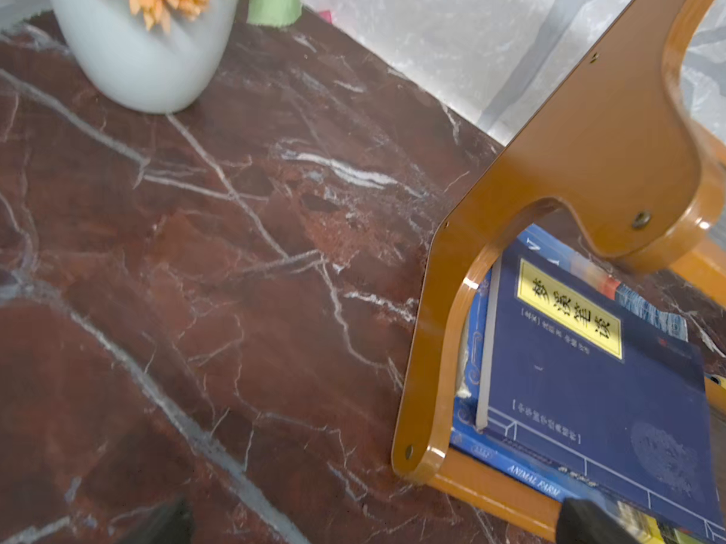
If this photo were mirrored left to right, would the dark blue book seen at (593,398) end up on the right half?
No
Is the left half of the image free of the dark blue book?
Yes
